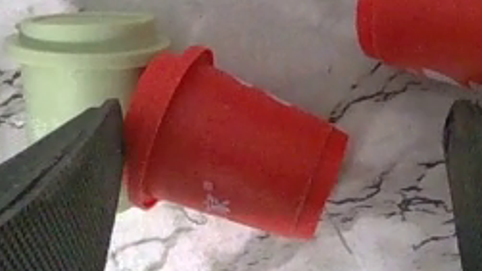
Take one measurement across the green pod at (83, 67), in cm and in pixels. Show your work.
Real size ≈ 2.9 cm
Endpoints: (22, 81), (155, 53)
Size in the image = √((155 - 22)² + (81 - 53)²) = 136 px
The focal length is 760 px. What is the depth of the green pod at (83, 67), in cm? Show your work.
Depth = focal length × real size / size in the image = 760 × 2.9 / 136 = 16.2 cm
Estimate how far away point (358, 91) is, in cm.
17.2
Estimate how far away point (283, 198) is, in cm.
14.7
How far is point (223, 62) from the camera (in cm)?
18.2
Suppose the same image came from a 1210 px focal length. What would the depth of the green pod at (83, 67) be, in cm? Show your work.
Depth = focal length × real size / size in the image = 1210 × 2.9 / 136 = 25.8 cm
